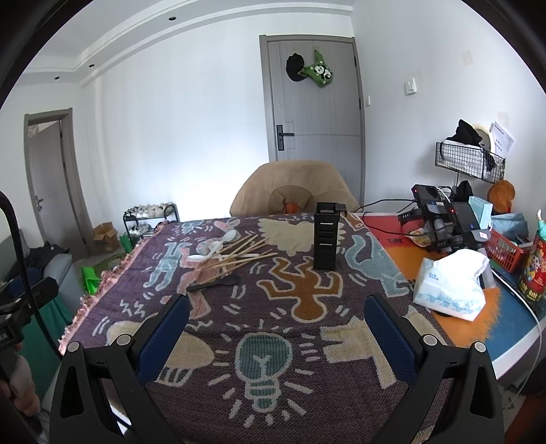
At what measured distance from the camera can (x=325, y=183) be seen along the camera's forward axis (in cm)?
83.3

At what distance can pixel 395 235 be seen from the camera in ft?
1.78

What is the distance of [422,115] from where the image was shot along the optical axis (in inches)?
30.18

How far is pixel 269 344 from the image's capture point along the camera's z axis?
27.3 centimetres

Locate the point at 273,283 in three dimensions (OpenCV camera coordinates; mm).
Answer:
(-6, 95, 401)

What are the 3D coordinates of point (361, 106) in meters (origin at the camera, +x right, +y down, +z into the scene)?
(0.772, -1.172, 1.542)

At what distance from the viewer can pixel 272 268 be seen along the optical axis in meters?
0.45

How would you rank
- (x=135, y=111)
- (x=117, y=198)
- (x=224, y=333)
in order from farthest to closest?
(x=117, y=198) > (x=135, y=111) > (x=224, y=333)

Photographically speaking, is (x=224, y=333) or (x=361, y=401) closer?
(x=361, y=401)

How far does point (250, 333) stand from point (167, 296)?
0.674ft

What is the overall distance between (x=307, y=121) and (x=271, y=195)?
1.13 m

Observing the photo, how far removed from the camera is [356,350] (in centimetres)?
24.6

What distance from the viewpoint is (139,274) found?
1.460 ft

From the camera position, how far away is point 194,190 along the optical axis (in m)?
1.95

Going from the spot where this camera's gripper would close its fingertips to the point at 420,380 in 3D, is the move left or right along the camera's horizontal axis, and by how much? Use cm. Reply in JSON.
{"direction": "right", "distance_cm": 4.5}

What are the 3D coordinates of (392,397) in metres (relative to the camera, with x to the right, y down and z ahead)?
(0.141, 0.195, 0.168)

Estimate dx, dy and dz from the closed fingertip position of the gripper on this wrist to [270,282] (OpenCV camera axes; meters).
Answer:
(-0.012, 0.057, 0.275)

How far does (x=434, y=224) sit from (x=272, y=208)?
66.3 centimetres

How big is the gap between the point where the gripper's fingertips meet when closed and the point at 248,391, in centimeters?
17.8

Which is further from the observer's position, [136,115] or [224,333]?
[136,115]

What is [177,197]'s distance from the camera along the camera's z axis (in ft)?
6.53

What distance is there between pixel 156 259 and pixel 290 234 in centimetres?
38.6

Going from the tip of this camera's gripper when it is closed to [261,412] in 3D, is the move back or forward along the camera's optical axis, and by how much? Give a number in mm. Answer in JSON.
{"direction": "forward", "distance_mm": 49}

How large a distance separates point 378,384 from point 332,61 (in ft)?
7.02

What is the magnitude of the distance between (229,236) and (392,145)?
1.26 m

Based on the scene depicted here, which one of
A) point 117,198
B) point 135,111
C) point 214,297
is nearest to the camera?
point 214,297
